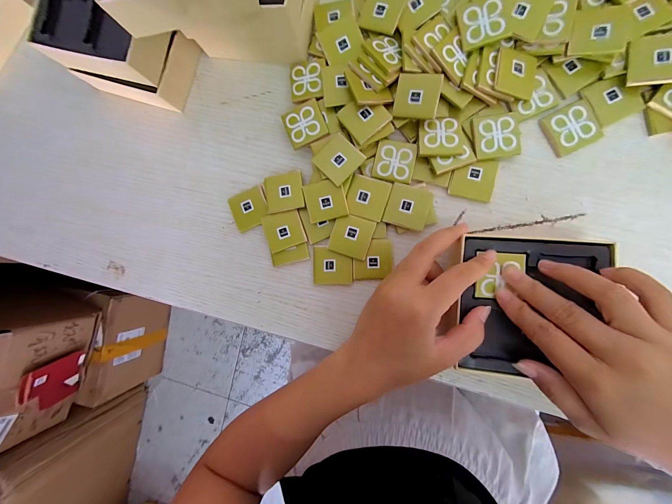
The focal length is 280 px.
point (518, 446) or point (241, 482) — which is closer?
point (241, 482)

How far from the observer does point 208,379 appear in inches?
40.90

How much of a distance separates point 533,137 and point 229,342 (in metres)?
1.06

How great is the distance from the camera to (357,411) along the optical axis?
37.2cm

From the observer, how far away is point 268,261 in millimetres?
278

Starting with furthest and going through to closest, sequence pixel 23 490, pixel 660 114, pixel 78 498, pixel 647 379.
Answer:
pixel 78 498
pixel 23 490
pixel 660 114
pixel 647 379

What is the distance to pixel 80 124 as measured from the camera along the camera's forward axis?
0.32 m

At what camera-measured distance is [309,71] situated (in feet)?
0.87

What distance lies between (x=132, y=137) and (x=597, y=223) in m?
0.45

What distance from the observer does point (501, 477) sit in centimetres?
33.6

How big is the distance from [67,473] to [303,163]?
1.15 m

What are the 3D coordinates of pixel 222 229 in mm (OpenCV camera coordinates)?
(-114, -23, 287)

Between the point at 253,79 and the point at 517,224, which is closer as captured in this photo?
the point at 517,224

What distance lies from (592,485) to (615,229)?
1.972ft

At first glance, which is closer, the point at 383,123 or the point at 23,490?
the point at 383,123

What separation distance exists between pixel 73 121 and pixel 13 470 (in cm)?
89.7

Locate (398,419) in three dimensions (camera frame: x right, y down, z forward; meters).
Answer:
(0.078, 0.210, 0.357)

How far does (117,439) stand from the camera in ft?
3.15

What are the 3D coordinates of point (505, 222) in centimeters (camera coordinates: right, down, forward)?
(14.7, -2.6, 24.7)

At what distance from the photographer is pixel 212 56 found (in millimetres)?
291

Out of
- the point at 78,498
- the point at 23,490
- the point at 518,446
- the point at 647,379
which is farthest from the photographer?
the point at 78,498

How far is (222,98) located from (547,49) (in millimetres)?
293

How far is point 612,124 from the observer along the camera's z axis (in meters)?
0.23
